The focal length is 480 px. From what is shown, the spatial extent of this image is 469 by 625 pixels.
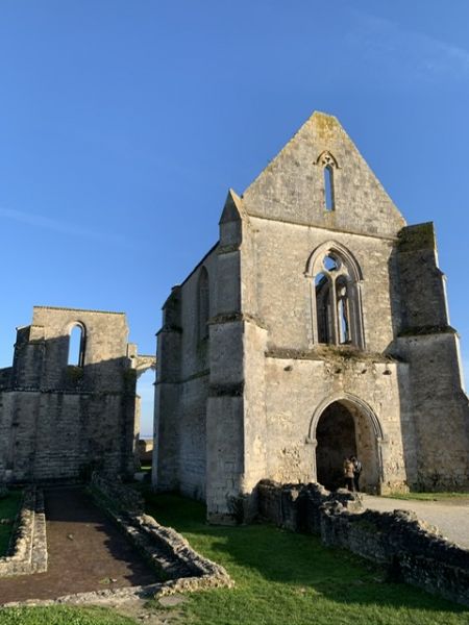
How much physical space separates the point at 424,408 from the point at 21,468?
1885 cm

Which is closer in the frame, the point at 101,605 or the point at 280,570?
the point at 101,605

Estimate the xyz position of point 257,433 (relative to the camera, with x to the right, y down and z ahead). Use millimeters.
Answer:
(670, 3467, 13742)

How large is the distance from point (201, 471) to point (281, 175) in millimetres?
10885

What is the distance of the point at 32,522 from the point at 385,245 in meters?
14.7

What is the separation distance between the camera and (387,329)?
1728 centimetres

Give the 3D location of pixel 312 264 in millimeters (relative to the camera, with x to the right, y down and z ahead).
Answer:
(2694, -1682, 16703)

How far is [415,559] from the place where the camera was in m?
7.20

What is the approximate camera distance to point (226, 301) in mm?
14719

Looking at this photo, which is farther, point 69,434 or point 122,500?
point 69,434

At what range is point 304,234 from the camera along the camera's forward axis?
668 inches

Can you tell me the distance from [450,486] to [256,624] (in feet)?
39.9

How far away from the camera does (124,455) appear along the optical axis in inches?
1021

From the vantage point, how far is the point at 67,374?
85.7 ft

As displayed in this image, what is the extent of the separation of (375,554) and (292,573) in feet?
4.91

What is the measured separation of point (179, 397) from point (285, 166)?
10.5 meters

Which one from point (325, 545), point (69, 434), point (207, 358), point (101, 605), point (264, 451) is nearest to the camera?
point (101, 605)

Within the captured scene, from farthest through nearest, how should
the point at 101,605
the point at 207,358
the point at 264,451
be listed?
the point at 207,358
the point at 264,451
the point at 101,605

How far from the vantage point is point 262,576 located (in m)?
7.93

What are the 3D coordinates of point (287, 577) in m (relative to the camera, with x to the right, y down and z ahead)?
(0.86, 4.32, 7.85)

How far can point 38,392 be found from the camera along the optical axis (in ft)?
81.3

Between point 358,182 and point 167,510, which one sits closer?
point 167,510

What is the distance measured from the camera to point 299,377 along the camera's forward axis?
50.3 feet
